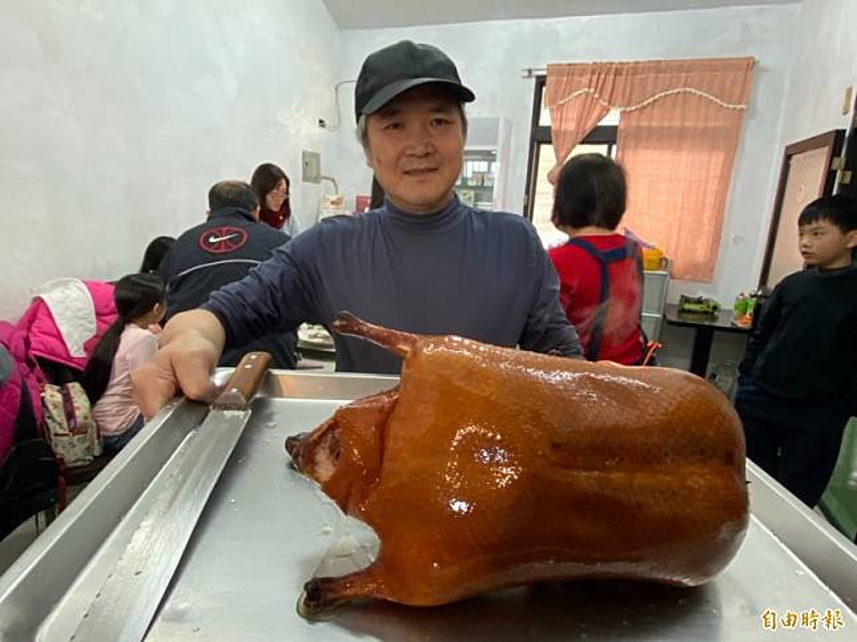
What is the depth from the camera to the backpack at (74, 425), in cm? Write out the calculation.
Edges: (62, 384), (80, 467)
Physical span parallel to the image plane ≈ 29.8 cm
Span in the image = √((80 − 62)² + (467 − 384)²) = 85 px
Focal length ≈ 510 px
Distance = focal length × physical span / span in the image = 510 × 29.8 / 85 = 178.8 cm
